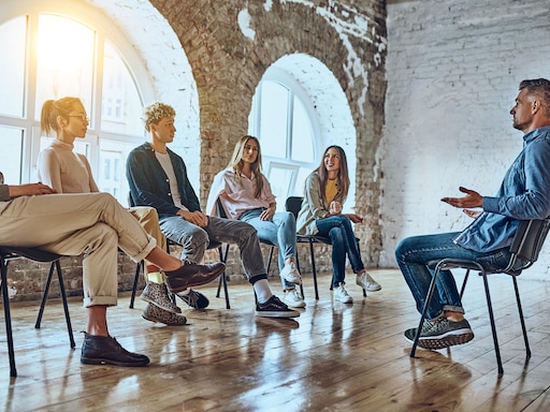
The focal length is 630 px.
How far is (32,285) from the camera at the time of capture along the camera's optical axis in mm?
4186

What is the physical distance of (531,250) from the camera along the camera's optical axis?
8.48ft

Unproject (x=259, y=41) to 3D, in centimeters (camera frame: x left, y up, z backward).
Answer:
(15, 156, -601)

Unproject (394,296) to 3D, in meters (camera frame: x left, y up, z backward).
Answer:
(-0.91, -0.69, -4.85)

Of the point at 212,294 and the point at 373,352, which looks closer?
the point at 373,352

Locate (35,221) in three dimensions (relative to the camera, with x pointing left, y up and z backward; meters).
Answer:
(0.88, -0.06, -2.29)

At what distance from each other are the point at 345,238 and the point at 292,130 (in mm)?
2909

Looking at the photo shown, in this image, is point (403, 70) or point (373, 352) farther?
point (403, 70)

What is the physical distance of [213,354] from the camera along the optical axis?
2649 mm

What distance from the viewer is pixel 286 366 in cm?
248

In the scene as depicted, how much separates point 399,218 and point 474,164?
1081 millimetres

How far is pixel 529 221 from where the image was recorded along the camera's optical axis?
256 centimetres

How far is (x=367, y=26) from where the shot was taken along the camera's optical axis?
24.8ft

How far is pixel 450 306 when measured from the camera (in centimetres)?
287

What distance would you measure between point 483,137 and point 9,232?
601 cm

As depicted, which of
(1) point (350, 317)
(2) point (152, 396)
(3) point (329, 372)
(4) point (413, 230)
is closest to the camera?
(2) point (152, 396)

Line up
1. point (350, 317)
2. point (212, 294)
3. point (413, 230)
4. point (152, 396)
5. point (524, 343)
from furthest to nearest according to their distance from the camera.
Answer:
point (413, 230), point (212, 294), point (350, 317), point (524, 343), point (152, 396)

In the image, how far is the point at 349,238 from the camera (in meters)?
4.58

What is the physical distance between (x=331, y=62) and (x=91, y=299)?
5.18m

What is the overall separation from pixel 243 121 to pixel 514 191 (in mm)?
3482

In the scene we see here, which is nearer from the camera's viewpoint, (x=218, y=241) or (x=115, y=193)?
(x=218, y=241)

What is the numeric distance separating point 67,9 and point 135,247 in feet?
9.83

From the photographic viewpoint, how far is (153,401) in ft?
6.41
